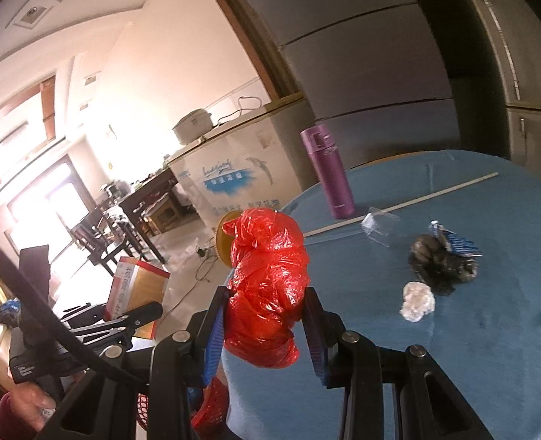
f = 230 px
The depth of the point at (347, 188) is 52 centimetres.
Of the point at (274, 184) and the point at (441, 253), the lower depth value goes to the point at (441, 253).
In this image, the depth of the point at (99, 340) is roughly 13 centimetres.
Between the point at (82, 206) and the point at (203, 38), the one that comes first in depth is the point at (203, 38).
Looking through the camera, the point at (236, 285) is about 11 centimetres away.
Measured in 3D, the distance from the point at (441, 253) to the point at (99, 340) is 42 centimetres.
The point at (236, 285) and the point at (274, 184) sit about 118 centimetres from each other.
